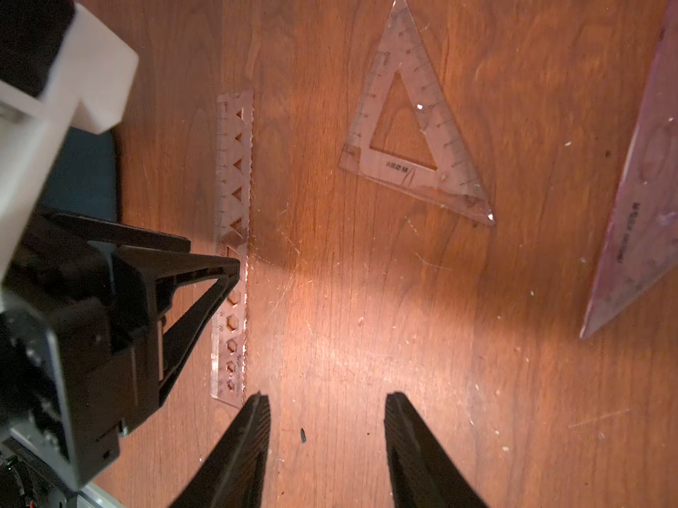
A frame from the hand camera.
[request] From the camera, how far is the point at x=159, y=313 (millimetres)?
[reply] 123 millimetres.
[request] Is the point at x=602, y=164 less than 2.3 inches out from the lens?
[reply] Nope.
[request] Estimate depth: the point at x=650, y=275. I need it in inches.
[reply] 4.6 inches.
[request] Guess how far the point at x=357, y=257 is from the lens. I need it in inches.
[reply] 6.4 inches.
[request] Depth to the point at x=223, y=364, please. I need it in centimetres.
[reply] 20.5 centimetres.
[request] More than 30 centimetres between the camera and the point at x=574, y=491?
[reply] Nope.
